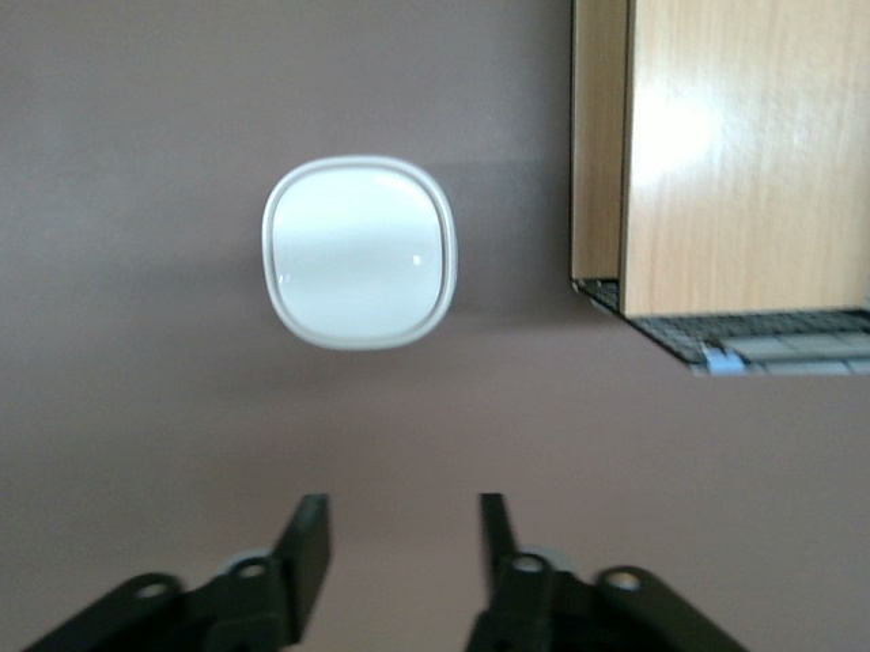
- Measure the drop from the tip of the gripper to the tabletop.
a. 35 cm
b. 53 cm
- a. 35 cm
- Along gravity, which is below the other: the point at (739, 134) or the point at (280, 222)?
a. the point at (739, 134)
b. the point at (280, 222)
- b. the point at (280, 222)
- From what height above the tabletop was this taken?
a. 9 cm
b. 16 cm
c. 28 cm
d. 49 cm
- d. 49 cm
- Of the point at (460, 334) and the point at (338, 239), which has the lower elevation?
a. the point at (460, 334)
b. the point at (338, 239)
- a. the point at (460, 334)
